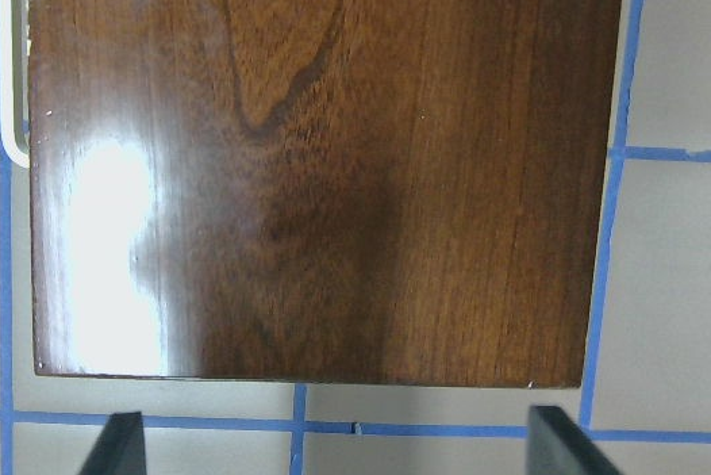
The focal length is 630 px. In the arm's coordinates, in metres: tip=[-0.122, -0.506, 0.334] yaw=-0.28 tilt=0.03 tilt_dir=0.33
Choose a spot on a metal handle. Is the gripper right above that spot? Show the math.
Metal handle: at (10, 6)
Where the gripper would land: (303, 294)
Error right in the image ≈ -0.147 m
Error up in the image ≈ 0.143 m
Image right, in the arm's axes = (cos(yaw), sin(yaw)) = (cos(-0.28), sin(-0.28)) = (0.961, -0.276)
Image up, in the arm's axes = (-sin(yaw), cos(yaw)) = (0.276, 0.961)
Move = error right × image right + error up × image up = -0.147 × (0.961, -0.276) + 0.143 × (0.276, 0.961) = (-0.102, 0.178) m
Goal = tip + move = (-0.122, -0.506) + (-0.102, 0.178) = (-0.224, -0.328) m
Distance to move = √((-0.102)² + 0.178²) = 0.205 m
Lined up (within 0.02 m)? 0.205 ≥ 0.02, so no
